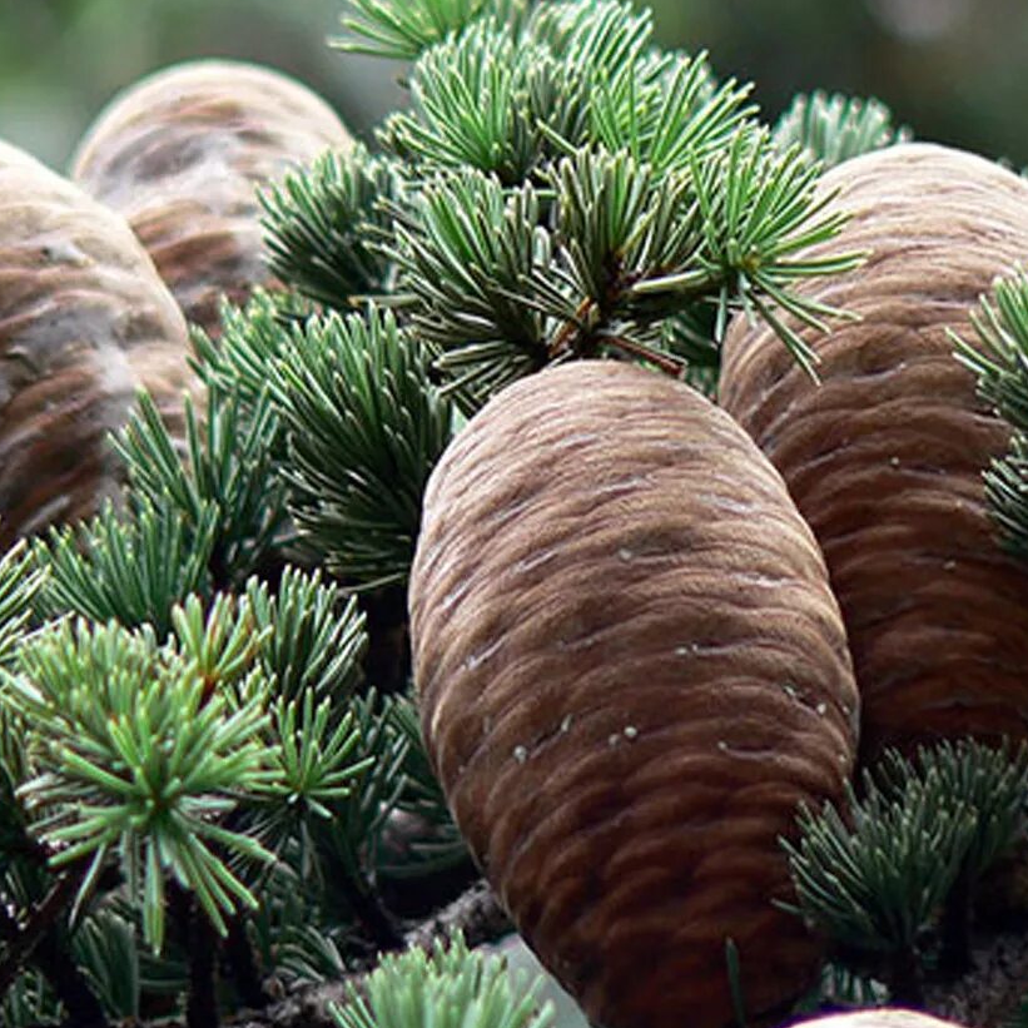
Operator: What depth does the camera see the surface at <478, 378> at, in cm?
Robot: ~46.6 centimetres
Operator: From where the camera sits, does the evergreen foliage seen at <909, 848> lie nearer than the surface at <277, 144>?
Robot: Yes
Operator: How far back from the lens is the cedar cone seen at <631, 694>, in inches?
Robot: ~16.5 inches
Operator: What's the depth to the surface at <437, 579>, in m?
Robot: ~0.434 metres
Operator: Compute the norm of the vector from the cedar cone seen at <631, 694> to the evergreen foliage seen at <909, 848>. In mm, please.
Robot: ~38 millimetres
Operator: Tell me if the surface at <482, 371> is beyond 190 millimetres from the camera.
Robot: Yes
